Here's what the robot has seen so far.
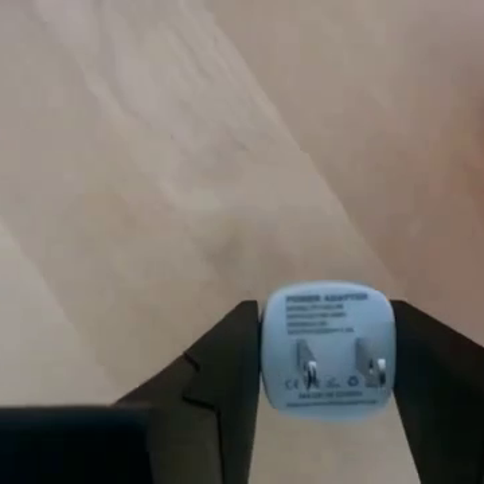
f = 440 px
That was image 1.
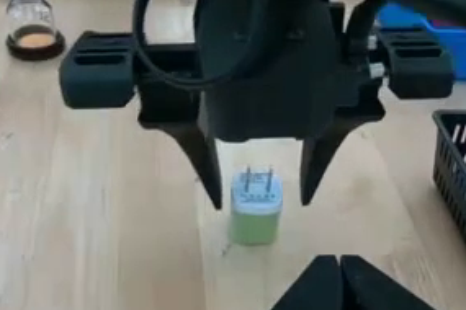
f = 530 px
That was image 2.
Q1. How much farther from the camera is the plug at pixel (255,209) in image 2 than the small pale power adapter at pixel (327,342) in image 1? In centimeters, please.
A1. 21.6

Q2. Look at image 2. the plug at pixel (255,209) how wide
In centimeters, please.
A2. 2.9

